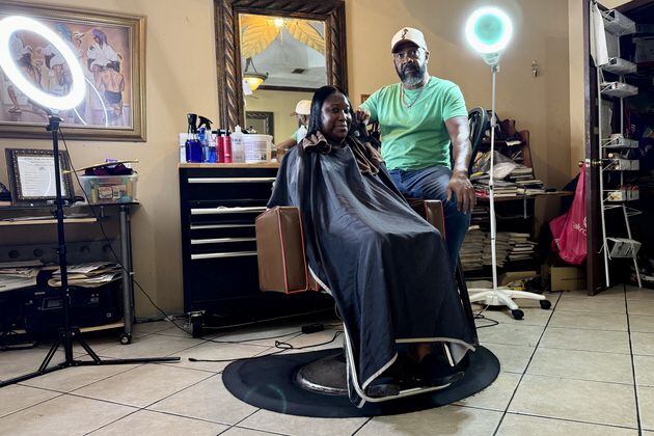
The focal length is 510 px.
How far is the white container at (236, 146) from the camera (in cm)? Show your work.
Edges: (236, 125), (238, 162)
Real size ≈ 22.3 cm
Size in the image = √((238 - 236)² + (162 - 125)²) = 37 px
Depth = focal length × real size / size in the image = 510 × 22.3 / 37 = 307.4 cm
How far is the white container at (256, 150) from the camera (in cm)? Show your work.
Edges: (243, 148), (272, 148)
Real size ≈ 17.0 cm
Size in the image = 272 - 243 = 29 px
Depth = focal length × real size / size in the image = 510 × 17.0 / 29 = 299.0 cm
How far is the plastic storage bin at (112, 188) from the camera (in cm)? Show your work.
Edges: (79, 182), (137, 179)
Real size ≈ 32.0 cm
Size in the image = √((137 - 79)² + (182 - 179)²) = 58 px
Depth = focal length × real size / size in the image = 510 × 32.0 / 58 = 281.4 cm
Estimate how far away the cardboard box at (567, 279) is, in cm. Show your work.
Edges: (550, 279), (584, 279)
Real size ≈ 25.0 cm
Size in the image = 584 - 550 = 34 px
Depth = focal length × real size / size in the image = 510 × 25.0 / 34 = 375.0 cm
